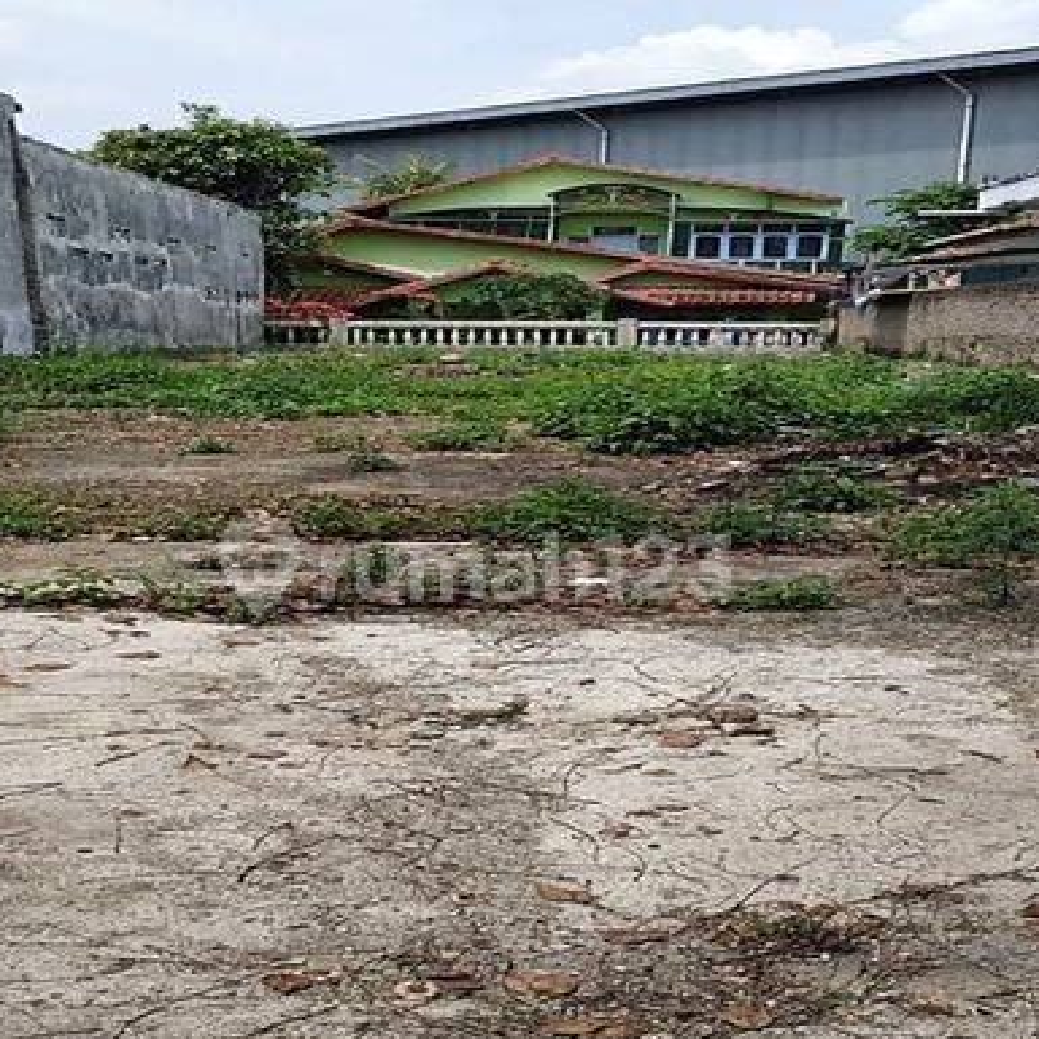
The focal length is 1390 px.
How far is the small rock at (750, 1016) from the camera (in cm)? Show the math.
Endpoints: (719, 1014), (775, 1020)
Physical span ≈ 8.2 cm
Span in the image = sqrt((775 - 719)^2 + (1020 - 1014)^2) = 56 px
Distance = focal length * physical span / span in the image = 1390 * 8.2 / 56 = 203.5 cm
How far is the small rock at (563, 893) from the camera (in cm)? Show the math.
Endpoints: (537, 890), (596, 897)
Physical span ≈ 10.5 cm
Span in the image = sqrt((596 - 537)^2 + (897 - 890)^2) = 59 px
Distance = focal length * physical span / span in the image = 1390 * 10.5 / 59 = 247.4 cm
